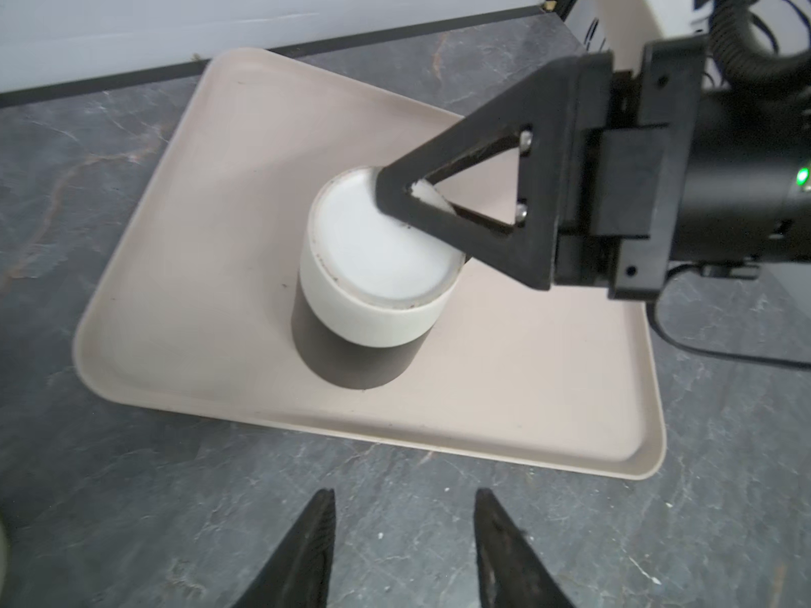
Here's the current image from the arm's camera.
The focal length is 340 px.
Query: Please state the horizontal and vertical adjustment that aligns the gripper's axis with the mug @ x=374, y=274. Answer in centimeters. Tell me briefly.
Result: Just 1.1 cm left and 3.6 cm up.
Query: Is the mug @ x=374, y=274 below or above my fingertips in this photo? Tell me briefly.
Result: In the photo, the mug @ x=374, y=274 is above the fingertips.
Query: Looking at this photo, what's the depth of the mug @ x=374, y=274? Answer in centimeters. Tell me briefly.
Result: Looks like 14.3 cm.
